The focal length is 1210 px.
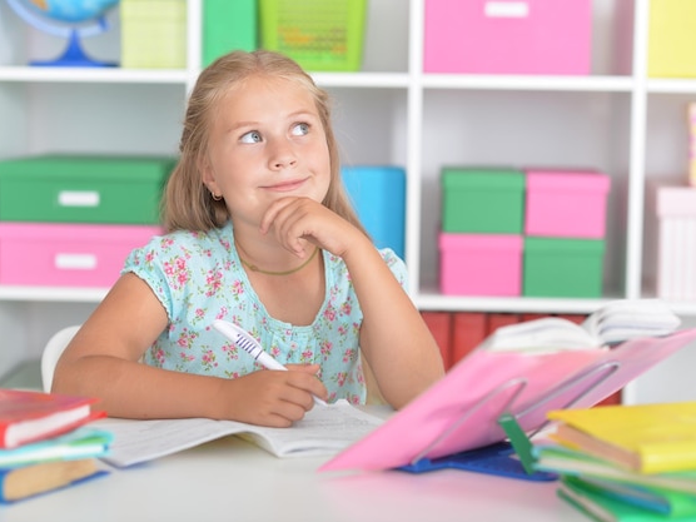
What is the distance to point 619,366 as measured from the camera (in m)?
1.04

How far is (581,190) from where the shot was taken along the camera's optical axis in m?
2.60

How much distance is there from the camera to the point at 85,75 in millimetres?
2627

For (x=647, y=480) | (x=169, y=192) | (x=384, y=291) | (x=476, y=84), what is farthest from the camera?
(x=476, y=84)

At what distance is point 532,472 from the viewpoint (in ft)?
3.33

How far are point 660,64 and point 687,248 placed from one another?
40 cm

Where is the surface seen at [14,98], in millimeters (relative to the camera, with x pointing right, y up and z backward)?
(-789, 385, -2867)

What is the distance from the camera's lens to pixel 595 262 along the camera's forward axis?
2.61 meters

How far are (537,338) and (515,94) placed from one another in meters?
2.13

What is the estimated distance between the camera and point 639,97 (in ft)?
8.40

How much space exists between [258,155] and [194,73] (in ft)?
3.56

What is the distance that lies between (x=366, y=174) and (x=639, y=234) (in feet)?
1.96

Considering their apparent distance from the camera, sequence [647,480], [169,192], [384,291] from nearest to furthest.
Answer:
[647,480]
[384,291]
[169,192]

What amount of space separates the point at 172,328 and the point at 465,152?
149cm

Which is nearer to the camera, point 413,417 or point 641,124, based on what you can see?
point 413,417

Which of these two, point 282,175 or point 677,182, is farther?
point 677,182

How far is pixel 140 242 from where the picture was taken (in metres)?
2.65

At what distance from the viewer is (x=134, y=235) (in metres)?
2.64

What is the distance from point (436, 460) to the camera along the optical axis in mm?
1046

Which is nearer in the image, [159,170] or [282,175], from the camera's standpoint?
[282,175]

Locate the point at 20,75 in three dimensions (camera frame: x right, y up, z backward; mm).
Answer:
(-713, 404, -2641)

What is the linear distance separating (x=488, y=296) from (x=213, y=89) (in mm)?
1144

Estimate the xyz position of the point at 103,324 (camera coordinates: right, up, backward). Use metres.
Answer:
(-0.29, -0.08, -1.45)
